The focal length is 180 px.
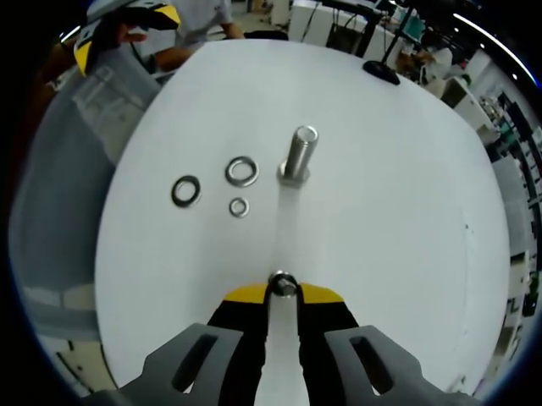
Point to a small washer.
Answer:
(284, 285)

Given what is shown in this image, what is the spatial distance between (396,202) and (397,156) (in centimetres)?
7.7

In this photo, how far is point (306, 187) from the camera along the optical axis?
181 mm

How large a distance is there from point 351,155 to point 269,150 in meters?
0.099

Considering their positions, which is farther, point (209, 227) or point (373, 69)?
point (373, 69)

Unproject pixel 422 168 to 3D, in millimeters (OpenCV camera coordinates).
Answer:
(230, -60, 213)

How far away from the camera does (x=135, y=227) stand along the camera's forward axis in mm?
151

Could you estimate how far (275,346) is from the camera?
0.128 meters

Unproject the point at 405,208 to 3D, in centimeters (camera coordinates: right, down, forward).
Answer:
(16.1, 0.3, 18.6)

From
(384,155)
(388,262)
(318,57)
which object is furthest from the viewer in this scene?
(318,57)

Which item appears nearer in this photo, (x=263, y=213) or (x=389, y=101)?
(x=263, y=213)

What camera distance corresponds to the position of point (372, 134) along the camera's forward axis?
0.721 ft

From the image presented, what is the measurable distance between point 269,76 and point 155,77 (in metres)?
0.577

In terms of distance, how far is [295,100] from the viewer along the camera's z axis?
226mm

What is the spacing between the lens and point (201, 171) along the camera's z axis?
0.178m

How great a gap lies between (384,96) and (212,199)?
37.0cm

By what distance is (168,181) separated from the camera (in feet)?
0.563

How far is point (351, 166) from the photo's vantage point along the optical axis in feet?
0.643
